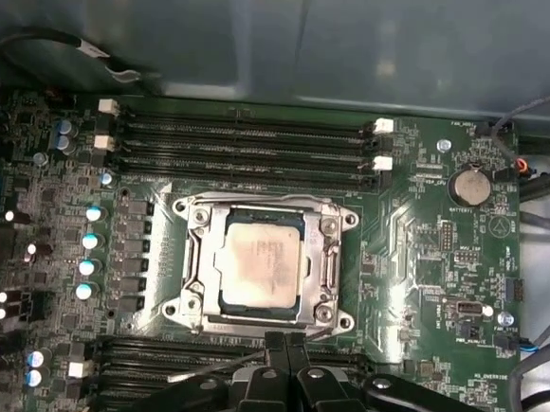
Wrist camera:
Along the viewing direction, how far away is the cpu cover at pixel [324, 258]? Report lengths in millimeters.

200 millimeters

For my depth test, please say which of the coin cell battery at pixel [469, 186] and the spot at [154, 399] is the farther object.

the coin cell battery at pixel [469, 186]

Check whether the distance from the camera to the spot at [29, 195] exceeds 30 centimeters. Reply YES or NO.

NO

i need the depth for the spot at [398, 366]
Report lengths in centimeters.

20.1 centimeters

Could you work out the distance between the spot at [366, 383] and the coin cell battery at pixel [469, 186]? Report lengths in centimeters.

14.3 centimeters

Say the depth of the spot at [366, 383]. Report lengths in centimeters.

10.7 centimeters

